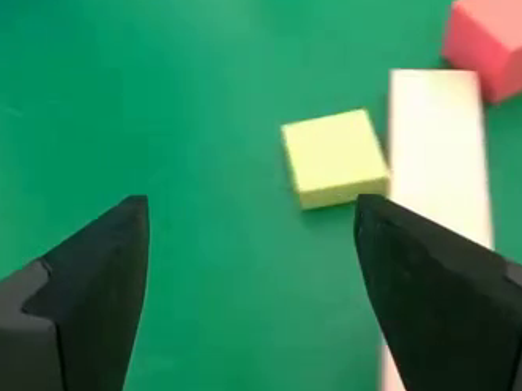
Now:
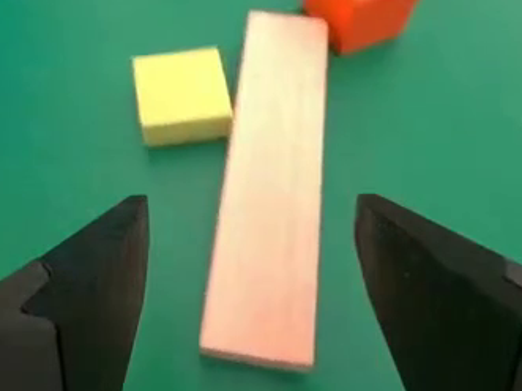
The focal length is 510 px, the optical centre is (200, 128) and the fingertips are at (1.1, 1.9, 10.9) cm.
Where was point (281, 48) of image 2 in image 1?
[429, 102]
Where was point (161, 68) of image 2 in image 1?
[310, 132]
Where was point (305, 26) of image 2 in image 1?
[452, 79]
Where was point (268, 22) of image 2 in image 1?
[412, 79]
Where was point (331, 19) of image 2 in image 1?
[481, 70]
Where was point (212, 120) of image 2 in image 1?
[367, 180]
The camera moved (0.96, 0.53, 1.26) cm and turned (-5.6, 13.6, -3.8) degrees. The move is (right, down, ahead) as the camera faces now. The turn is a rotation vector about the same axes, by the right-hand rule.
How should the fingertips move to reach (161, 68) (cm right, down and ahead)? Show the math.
Same point in image 1: (310, 132)
Lens distortion: small
Without the rotation = (310, 132) rotated by (5.6, -13.6, 3.8) degrees = (189, 85)
Parallax in x = 189 - 161 = 28 px
Pixels from centre = 189 - 200 = -11 px
Depth = (focal length * move right - pixels from centre * move ahead) / parallax = (510 * 0.96 - (-11) * 1.26) / 28 = (489.6 - (-13.86)) / 28 = 503.46 / 28 = 18.0 cm
Right of the camera = (x - centre x) * depth / focal length = (161 - 200) * 18.0 / 510 = -1.4 cm
Down from the camera = (y - centre y) * depth / focal length = (68 - 128) * 18.0 / 510 = -2.1 cm
Offset = (right, down, depth) - fingertips = (-1.4, -2.1, 18.0) - (1.1, 1.9, 10.9) = (-2.5, -4.0, 7.1) cm
If I closed now, would that point be between the fingertips? no
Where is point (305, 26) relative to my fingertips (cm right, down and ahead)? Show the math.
Same point in image 1: (452, 79)
Lens distortion: small
Without the rotation = (452, 79) rotated by (5.6, -13.6, 3.8) degrees = (321, 46)
Parallax in y = 46 - 26 = 20 px
Pixels from centre = 46 - 128 = -82 px
Depth = (focal length * move down - pixels from centre * move ahead) / parallax = (510 * 0.53 - (-82) * 1.26) / 20 = (270.3 - (-103.32)) / 20 = 373.62 / 20 = 18.7 cm
Right of the camera = (x - centre x) * depth / focal length = (305 - 200) * 18.7 / 510 = 3.9 cm
Down from the camera = (y - centre y) * depth / focal length = (26 - 128) * 18.7 / 510 = -3.7 cm
Offset = (right, down, depth) - fingertips = (3.9, -3.7, 18.7) - (1.1, 1.9, 10.9) = (2.8, -5.6, 7.8) cm
If I closed now, would that point be between the fingertips? no
